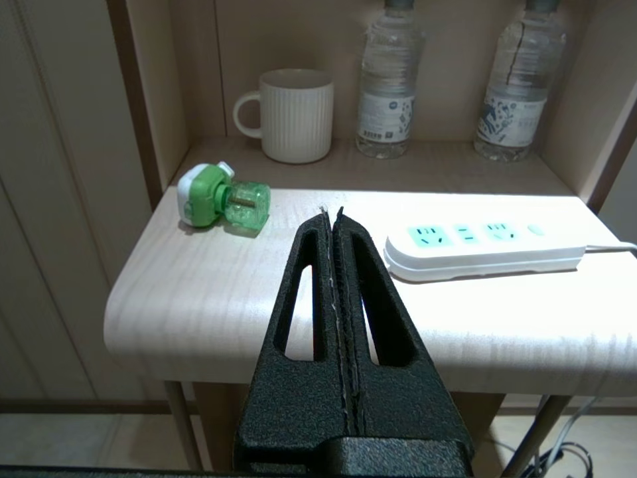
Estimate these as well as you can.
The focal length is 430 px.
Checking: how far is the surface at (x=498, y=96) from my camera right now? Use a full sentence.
The surface at (x=498, y=96) has a depth from the camera of 20.1 inches.
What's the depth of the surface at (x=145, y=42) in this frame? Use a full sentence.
The distance from the camera to the surface at (x=145, y=42) comes out to 15.1 inches.
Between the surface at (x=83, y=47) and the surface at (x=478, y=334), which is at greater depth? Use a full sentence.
Between the surface at (x=83, y=47) and the surface at (x=478, y=334), the greater distance from the camera belongs to the surface at (x=83, y=47).
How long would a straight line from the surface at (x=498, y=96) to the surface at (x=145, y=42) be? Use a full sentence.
The distance separating the surface at (x=498, y=96) and the surface at (x=145, y=42) is roughly 15.2 inches.
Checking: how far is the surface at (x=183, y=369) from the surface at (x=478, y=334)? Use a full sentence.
The estimated distance from the surface at (x=478, y=334) to the surface at (x=183, y=369) is 8.8 inches.
